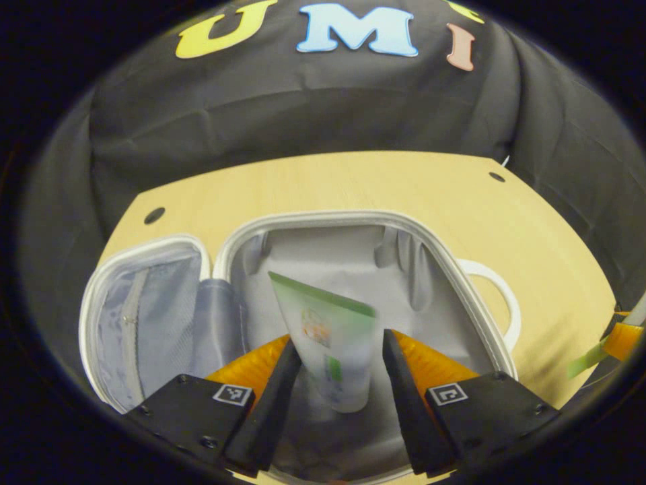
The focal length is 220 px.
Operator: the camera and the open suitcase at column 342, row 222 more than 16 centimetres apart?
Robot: Yes.
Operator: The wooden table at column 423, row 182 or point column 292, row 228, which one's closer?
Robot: Point column 292, row 228 is nearer.
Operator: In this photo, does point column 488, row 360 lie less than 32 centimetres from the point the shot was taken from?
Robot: Yes.
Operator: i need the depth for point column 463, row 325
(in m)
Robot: Approximately 0.192 metres.
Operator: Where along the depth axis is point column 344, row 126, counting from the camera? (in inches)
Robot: 27.7 inches.
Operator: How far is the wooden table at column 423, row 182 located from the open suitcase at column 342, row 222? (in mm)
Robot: roughly 363 millimetres
